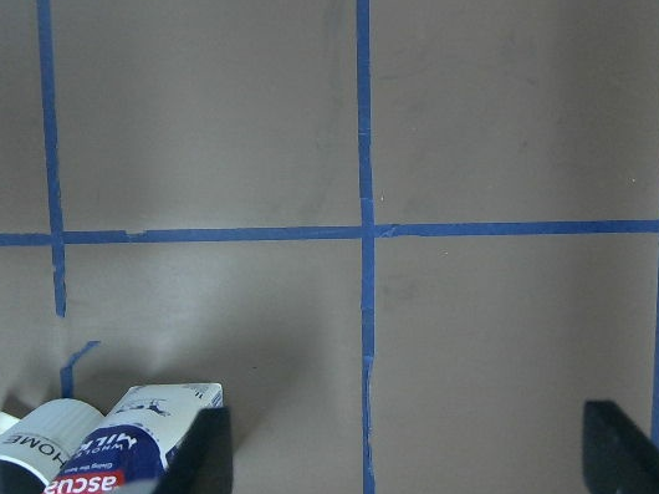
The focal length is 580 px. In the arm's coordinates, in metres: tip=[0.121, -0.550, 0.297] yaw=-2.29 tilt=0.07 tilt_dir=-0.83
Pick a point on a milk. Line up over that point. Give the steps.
Milk: at (134, 438)
Where the gripper would land: (374, 266)
Gap right in the picture: about -0.160 m
Gap up in the picture: about -0.096 m
Picture right, in the arm's axes = (cos(yaw), sin(yaw)) = (cos(-2.29), sin(-2.29)) = (-0.659, -0.752)
Picture up, in the arm's axes = (-sin(yaw), cos(yaw)) = (0.752, -0.659)
Move = gap right * picture right + gap up * picture up = -0.160 * (-0.659, -0.752) + (-0.096) * (0.752, -0.659) = (0.033, 0.184) m
New position = tip + move = (0.121, -0.550) + (0.033, 0.184) = (0.154, -0.366) m
Length of the move = sqrt(0.033^2 + 0.184^2) = 0.187 m
Lined up to begin with (within 0.02 m)? 0.187 >= 0.02, so no
